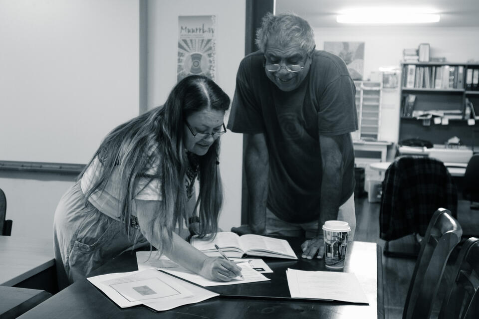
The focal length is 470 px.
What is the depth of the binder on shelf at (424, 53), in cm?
696.9
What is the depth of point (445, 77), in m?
6.871
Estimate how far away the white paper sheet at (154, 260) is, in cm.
145.2
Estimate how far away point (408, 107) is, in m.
7.109
